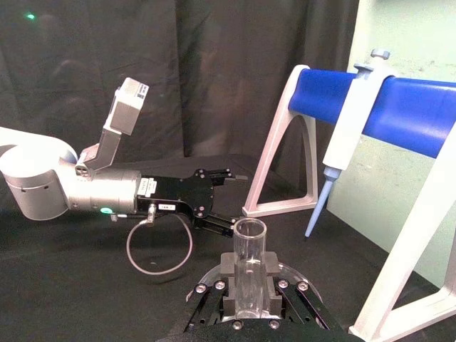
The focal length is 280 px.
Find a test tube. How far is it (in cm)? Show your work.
Position in the image: (252, 254)
Edges: (234, 268), (264, 268)
Size in pixels = 264 − 234 = 30 px
Physical size ≈ 1.5 cm
Distance from the camera = focal length × physical size / size in pixels = 280 × 1.5 / 30 = 14.0 cm
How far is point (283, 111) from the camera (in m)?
0.473
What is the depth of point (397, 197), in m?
0.744
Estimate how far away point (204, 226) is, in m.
0.355
